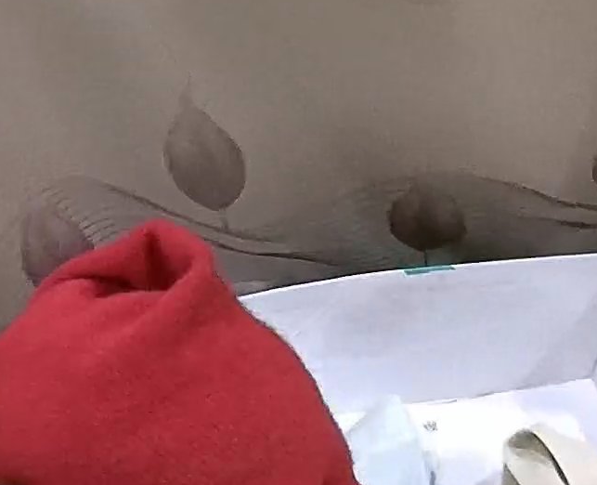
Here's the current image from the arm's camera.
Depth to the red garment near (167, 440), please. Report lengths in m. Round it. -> 0.08 metres
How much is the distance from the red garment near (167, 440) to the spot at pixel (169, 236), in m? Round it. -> 0.04 metres
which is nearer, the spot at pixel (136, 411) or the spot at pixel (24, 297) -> the spot at pixel (136, 411)
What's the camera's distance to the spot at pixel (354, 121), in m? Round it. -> 0.34 metres
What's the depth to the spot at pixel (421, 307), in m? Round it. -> 0.34 metres
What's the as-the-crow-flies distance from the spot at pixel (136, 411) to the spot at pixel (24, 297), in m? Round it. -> 0.38 metres
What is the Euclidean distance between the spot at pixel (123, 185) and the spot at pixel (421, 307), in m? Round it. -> 0.21 metres
